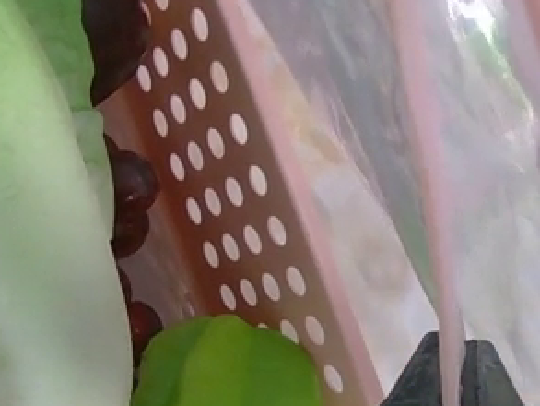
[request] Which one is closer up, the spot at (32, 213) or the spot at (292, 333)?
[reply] spot at (32, 213)
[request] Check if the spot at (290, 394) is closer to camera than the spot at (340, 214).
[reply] yes
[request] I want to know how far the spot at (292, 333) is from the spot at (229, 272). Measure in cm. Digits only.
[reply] 3.3
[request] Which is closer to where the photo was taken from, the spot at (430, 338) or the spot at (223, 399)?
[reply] spot at (430, 338)
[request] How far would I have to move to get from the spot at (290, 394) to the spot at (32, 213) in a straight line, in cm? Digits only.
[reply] 10.2
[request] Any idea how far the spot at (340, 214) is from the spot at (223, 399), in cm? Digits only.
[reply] 12.0
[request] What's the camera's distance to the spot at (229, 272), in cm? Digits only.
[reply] 26.0
